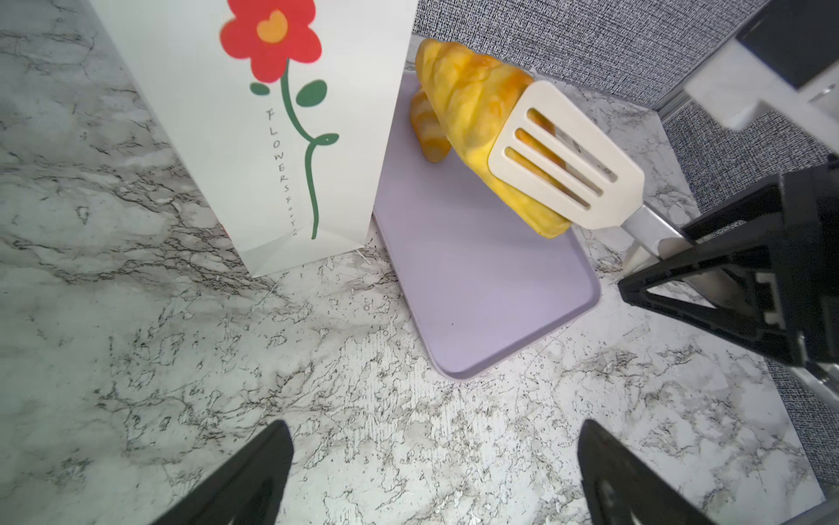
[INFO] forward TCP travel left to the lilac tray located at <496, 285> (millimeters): 249
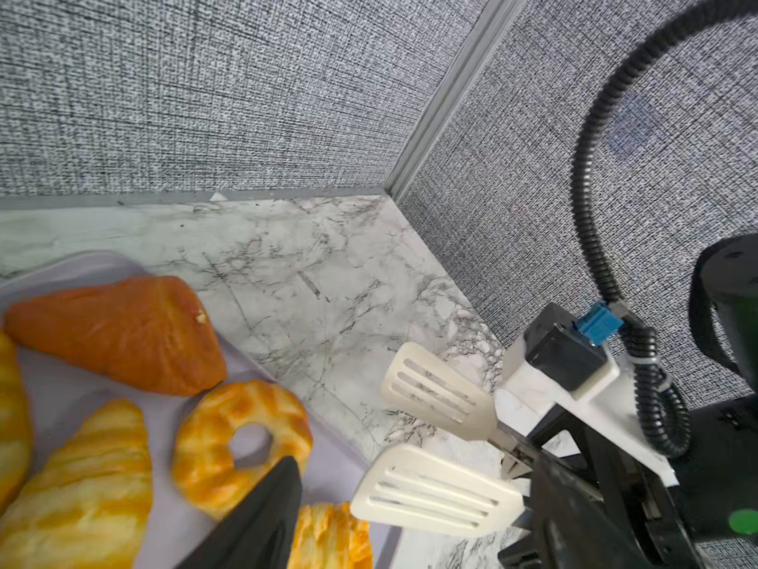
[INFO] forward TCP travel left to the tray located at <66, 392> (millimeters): 122
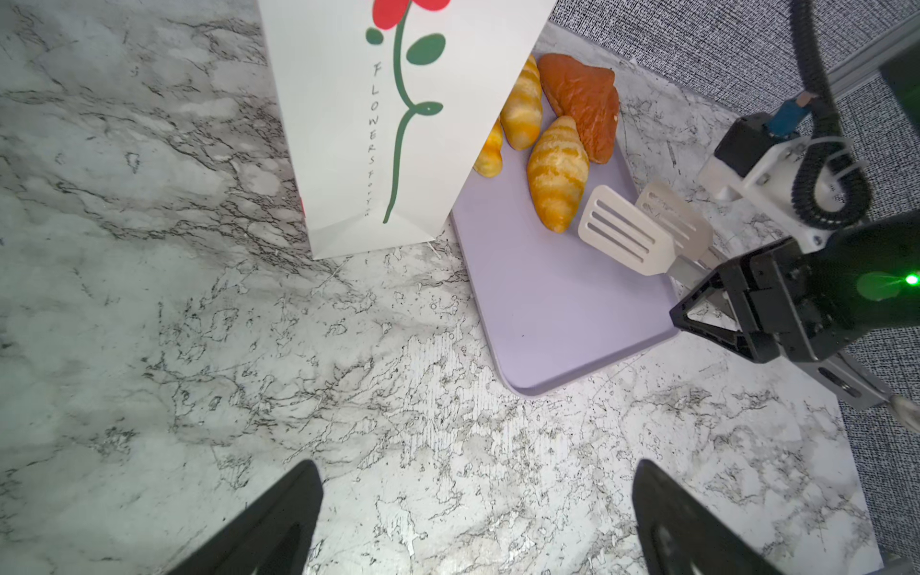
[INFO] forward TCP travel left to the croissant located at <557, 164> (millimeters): 298
